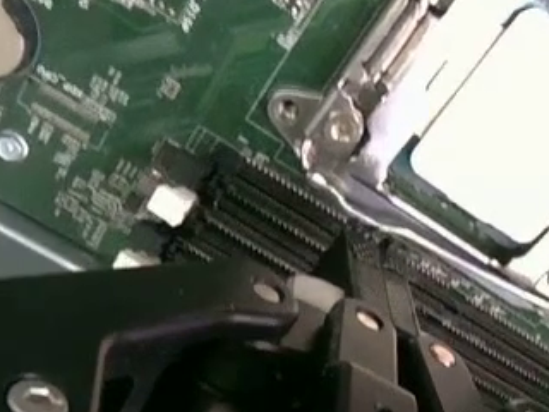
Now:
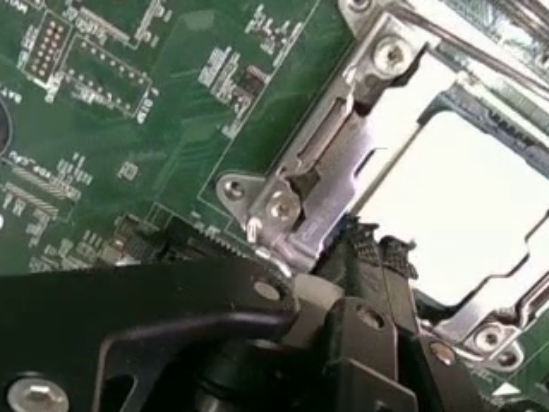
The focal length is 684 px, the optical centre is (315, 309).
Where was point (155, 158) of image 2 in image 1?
[200, 73]
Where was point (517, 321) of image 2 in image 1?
out of view
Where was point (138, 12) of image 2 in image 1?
out of view
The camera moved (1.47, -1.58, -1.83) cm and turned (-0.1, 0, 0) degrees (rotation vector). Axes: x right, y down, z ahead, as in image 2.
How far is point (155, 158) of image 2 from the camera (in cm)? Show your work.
Match in image 1: (200, 73)
Lens distortion: small
Corrected for the turn = (200, 73) rotated by (0.1, 0, 0) degrees = (200, 72)
Shift in y = 72 - 158 = -86 px
Pixels from centre = 72 - 309 = -237 px
Depth = (focal length · move down - pixels from centre · move ahead) / shift = (684 · (-1.58) - (-237) · (-1.83)) / (-86) = (-1080.72 - 433.71) / (-86) = -1514.43 / (-86) = 17.6 cm
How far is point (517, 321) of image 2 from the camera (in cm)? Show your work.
Match in image 1: out of view, so can't triangulate
Depth ≈ 19.0 cm
